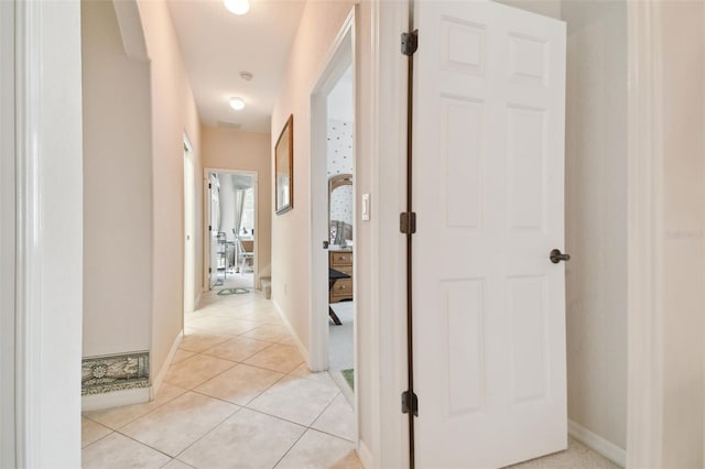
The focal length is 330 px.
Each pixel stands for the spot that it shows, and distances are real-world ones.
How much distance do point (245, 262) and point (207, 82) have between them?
5595mm

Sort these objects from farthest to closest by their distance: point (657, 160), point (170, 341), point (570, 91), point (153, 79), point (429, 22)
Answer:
point (170, 341)
point (153, 79)
point (570, 91)
point (429, 22)
point (657, 160)

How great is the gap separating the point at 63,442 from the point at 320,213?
66.8 inches

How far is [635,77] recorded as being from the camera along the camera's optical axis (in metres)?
0.85

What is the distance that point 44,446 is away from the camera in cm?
59

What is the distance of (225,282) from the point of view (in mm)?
6305

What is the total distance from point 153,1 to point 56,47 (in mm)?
1878

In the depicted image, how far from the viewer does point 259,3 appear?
241 cm

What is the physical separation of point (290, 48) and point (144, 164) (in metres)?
1.82

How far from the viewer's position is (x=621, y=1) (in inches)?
53.3

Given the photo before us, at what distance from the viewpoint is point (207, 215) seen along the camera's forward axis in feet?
16.6

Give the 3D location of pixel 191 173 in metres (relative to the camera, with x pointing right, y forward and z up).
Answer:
(-1.99, 4.01, 0.75)

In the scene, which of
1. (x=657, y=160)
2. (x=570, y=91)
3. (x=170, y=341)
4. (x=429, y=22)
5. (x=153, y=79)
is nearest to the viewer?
(x=657, y=160)

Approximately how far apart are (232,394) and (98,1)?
7.56 ft

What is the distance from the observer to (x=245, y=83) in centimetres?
369

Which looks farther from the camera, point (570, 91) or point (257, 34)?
point (257, 34)

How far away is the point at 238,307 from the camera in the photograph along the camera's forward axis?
416 cm

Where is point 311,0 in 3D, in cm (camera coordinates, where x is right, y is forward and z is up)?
(-29, 229, 165)

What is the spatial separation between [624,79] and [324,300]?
6.32 feet

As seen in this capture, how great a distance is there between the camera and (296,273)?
2.74m

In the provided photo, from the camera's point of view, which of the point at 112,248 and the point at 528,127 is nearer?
the point at 528,127

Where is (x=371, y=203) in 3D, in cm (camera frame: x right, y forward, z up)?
(7, 124, 12)
